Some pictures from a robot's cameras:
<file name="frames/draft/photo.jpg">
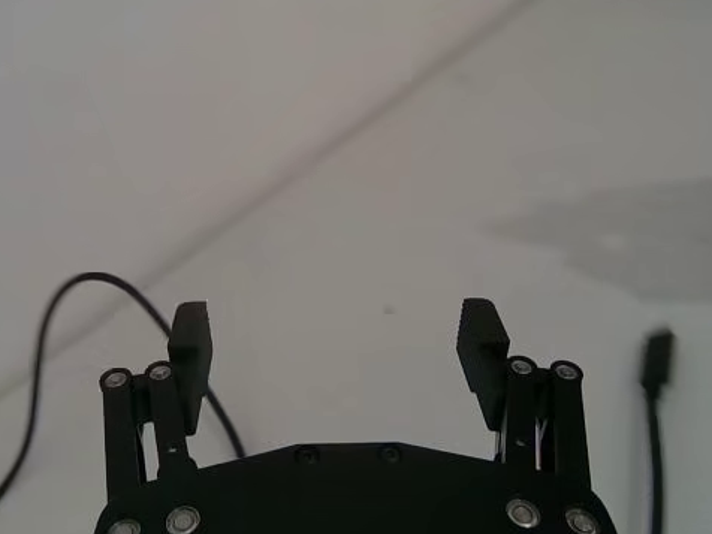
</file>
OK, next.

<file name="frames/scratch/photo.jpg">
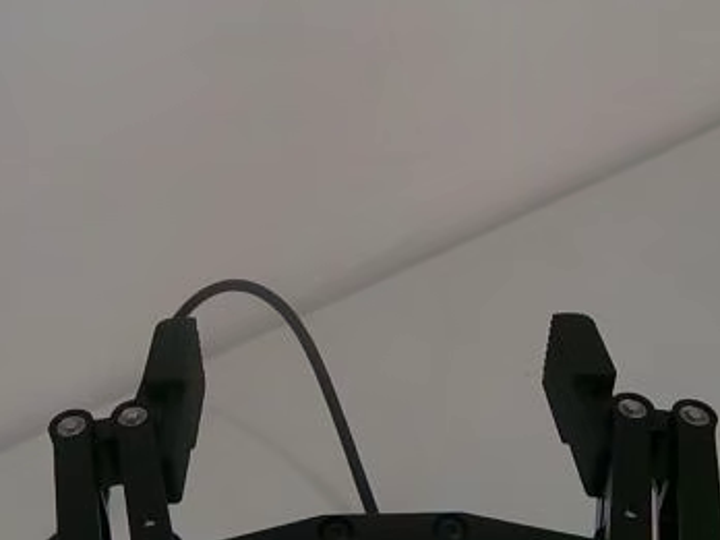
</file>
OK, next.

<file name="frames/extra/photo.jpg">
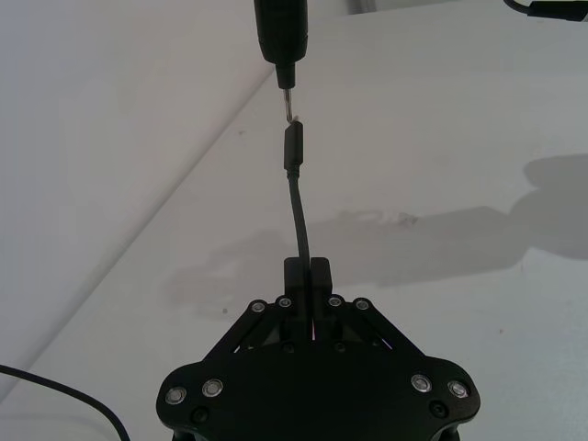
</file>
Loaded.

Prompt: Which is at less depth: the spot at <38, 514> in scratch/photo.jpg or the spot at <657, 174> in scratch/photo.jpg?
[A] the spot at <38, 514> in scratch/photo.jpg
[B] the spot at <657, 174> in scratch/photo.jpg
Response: [A] the spot at <38, 514> in scratch/photo.jpg

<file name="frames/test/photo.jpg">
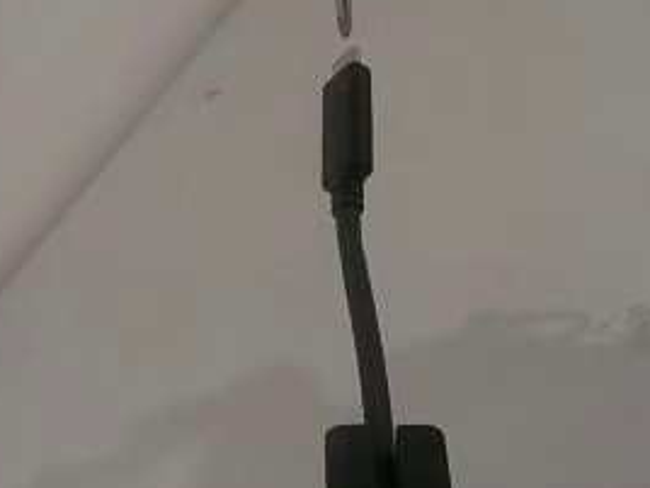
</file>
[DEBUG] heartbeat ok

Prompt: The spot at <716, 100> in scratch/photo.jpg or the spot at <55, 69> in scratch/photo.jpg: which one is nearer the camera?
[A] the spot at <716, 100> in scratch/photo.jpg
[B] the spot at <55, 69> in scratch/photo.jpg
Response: [B] the spot at <55, 69> in scratch/photo.jpg

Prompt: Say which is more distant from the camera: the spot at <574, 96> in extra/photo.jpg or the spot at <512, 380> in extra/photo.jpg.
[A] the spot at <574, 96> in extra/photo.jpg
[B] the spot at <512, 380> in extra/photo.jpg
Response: [A] the spot at <574, 96> in extra/photo.jpg

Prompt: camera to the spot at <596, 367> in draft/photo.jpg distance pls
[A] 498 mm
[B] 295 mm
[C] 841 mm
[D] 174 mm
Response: [B] 295 mm

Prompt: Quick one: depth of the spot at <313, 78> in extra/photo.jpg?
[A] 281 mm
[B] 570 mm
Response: [B] 570 mm

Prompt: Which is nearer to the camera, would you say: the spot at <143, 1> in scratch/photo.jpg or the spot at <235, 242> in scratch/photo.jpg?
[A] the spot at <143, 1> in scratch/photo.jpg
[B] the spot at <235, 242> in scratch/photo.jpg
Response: [A] the spot at <143, 1> in scratch/photo.jpg

